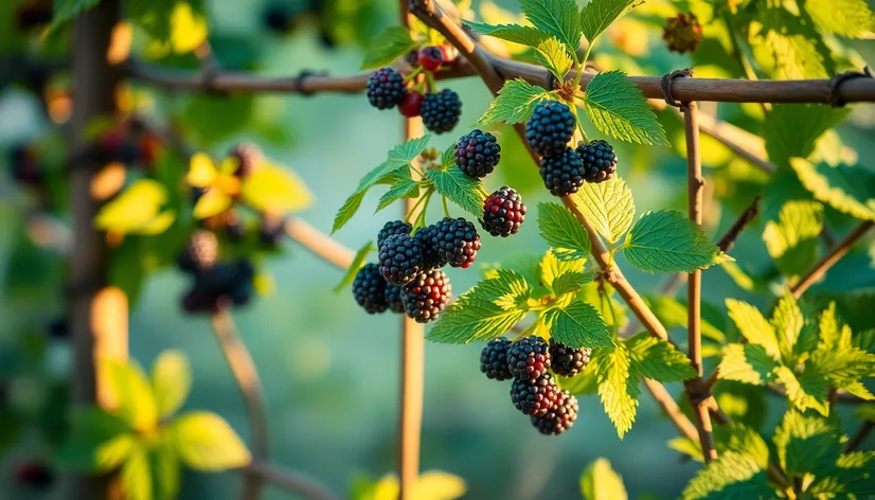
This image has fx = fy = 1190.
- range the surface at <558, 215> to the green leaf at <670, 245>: 2.0 in.
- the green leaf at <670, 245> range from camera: 20.5 in.
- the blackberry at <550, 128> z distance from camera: 19.4 in.
